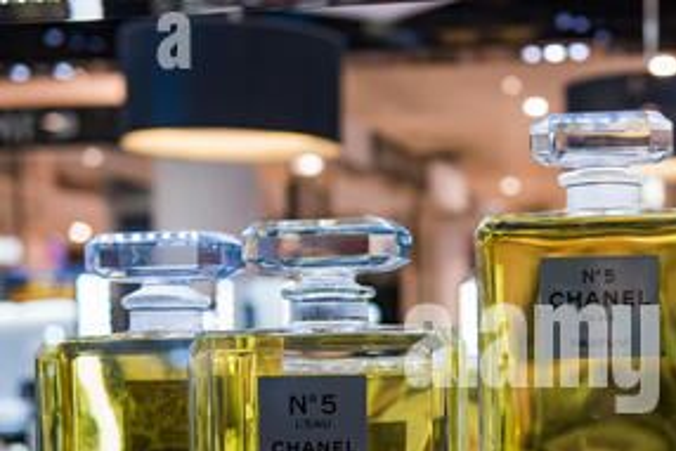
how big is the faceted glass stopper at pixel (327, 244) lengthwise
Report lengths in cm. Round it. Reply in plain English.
The estimated length of the faceted glass stopper at pixel (327, 244) is 10 centimeters.
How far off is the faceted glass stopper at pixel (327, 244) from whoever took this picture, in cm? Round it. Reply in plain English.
From the lens, the faceted glass stopper at pixel (327, 244) is about 126 centimeters away.
